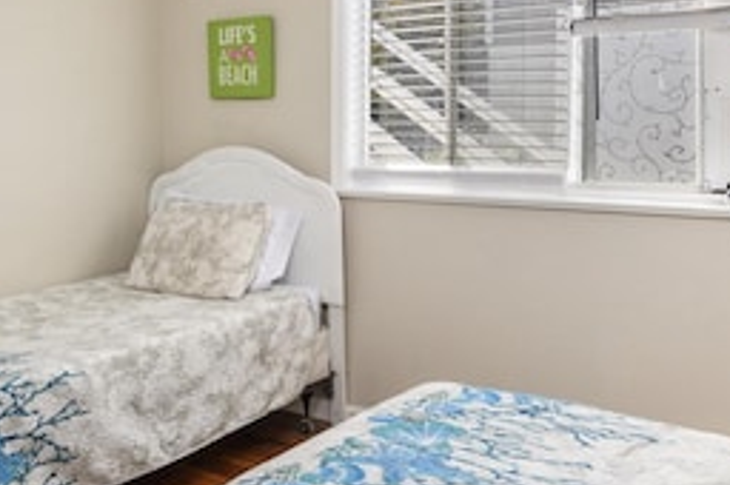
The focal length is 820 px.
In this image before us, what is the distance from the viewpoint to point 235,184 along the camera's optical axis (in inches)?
144

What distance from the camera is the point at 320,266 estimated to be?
351cm

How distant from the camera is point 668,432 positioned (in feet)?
6.62

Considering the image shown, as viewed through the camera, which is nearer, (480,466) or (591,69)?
(480,466)

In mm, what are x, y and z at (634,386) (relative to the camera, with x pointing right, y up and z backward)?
(867, -462, -3020)

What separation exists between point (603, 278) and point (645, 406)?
17.1 inches

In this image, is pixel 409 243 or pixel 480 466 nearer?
pixel 480 466

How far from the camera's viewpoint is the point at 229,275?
326 centimetres

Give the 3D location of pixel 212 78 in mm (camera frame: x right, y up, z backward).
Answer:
(-728, 777, -3771)

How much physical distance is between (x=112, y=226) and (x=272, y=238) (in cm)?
88

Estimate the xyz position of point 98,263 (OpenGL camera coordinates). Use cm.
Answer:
(-126, -10, -373)

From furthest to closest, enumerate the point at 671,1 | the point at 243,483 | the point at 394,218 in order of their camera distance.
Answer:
the point at 394,218
the point at 671,1
the point at 243,483

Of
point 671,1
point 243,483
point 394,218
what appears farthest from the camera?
point 394,218

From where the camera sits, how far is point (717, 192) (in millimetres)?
2859

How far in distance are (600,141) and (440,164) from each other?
619 mm

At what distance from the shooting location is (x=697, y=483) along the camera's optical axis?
5.65ft

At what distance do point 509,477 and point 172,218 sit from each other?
7.19 ft

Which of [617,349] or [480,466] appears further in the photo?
[617,349]

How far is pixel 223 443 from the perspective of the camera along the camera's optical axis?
3392 millimetres

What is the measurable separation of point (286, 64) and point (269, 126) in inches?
11.5

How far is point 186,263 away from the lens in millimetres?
3328

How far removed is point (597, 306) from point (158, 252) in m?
1.70

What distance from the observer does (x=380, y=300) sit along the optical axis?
3477 mm
